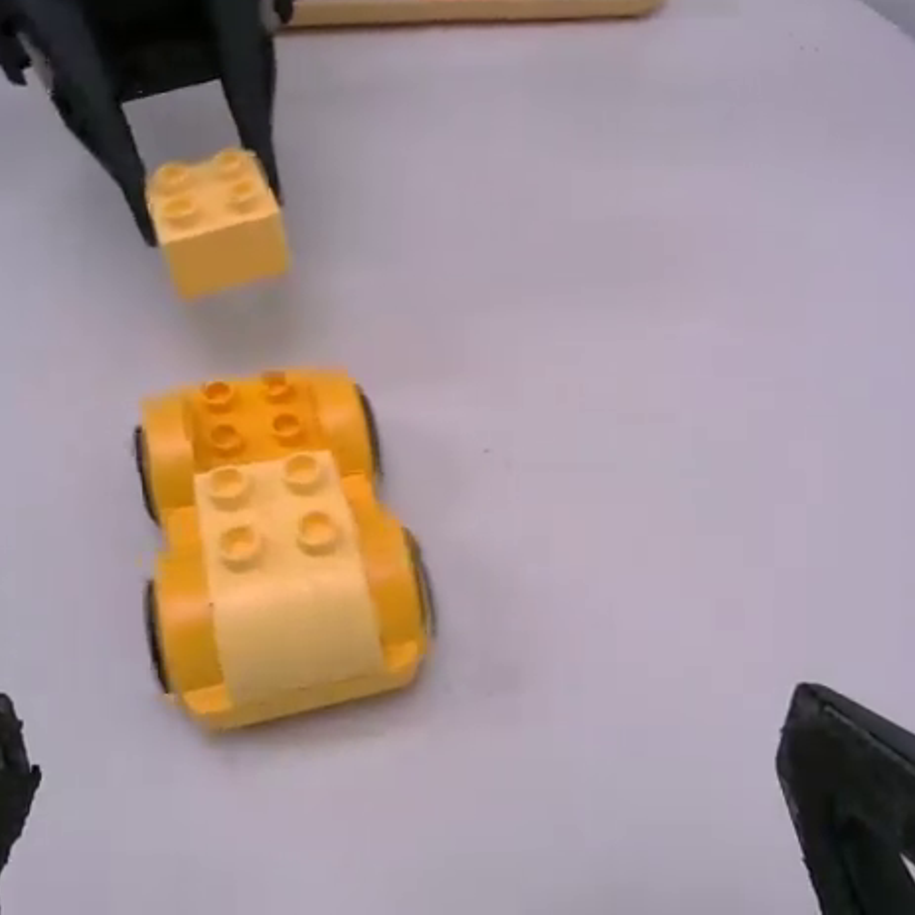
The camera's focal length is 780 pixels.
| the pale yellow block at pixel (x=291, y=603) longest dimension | 4.9 centimetres |
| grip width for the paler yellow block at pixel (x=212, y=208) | 3.2 centimetres |
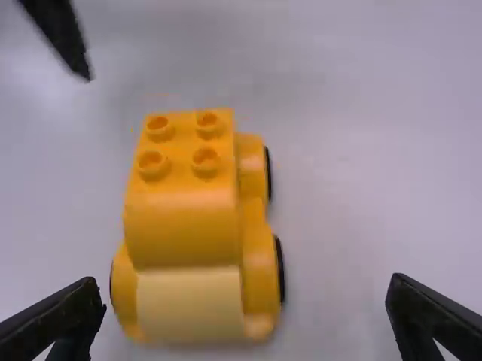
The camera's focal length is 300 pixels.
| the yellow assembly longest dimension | 8.0 centimetres |
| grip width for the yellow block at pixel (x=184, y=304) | 3.2 centimetres |
